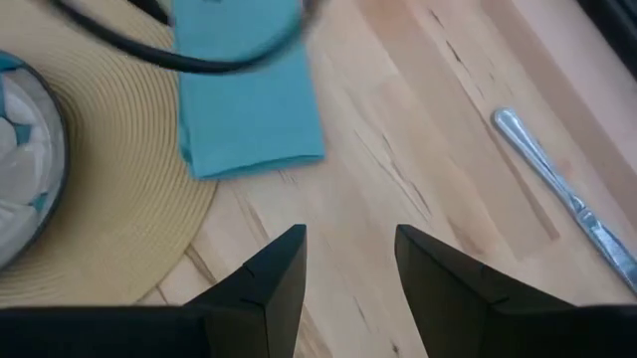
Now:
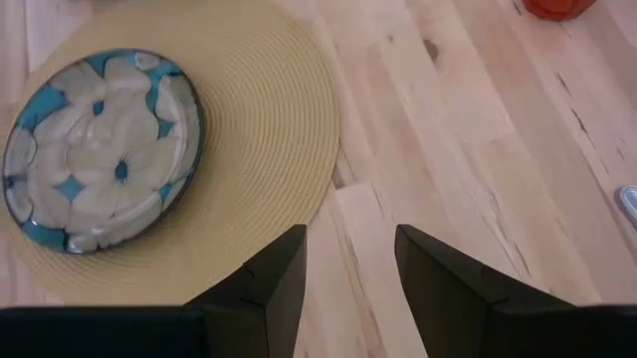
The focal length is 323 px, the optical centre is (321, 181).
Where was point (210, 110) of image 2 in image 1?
[76, 104]
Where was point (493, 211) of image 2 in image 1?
[387, 154]
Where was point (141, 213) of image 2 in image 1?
[16, 233]
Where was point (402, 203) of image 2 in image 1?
[300, 164]
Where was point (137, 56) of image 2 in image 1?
out of view
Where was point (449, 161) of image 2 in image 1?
[339, 113]
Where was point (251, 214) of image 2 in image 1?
[146, 207]
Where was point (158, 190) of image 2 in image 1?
[31, 204]
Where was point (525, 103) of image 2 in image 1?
[403, 42]
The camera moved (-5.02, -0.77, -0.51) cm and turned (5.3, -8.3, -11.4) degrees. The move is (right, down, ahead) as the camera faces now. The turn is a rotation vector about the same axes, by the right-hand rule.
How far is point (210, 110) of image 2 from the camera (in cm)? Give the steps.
Same point in image 1: (76, 104)
Lens distortion: small
Corrected for the turn = (76, 104) rotated by (-5.3, 8.3, 11.4) degrees = (161, 103)
Parallax in x = 161 - 210 = -49 px
Pixels from centre = 161 - 321 = -160 px
Depth = (focal length * move right - pixels from centre * move ahead) / parallax = (323 * (-5.02) - (-160) * (-0.51)) / (-49) = (-1621.46 - 81.6) / (-49) = -1703.06 / (-49) = 34.8 cm
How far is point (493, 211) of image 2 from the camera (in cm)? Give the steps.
Same point in image 1: (387, 154)
Lens distortion: small
Corrected for the turn = (387, 154) rotated by (-5.3, 8.3, 11.4) degrees = (438, 202)
Parallax in x = 438 - 493 = -55 px
Pixels from centre = 438 - 321 = 117 px
Depth = (focal length * move right - pixels from centre * move ahead) / parallax = (323 * (-5.02) - 117 * (-0.51)) / (-55) = (-1621.46 - (-59.67)) / (-55) = -1561.79 / (-55) = 28.4 cm
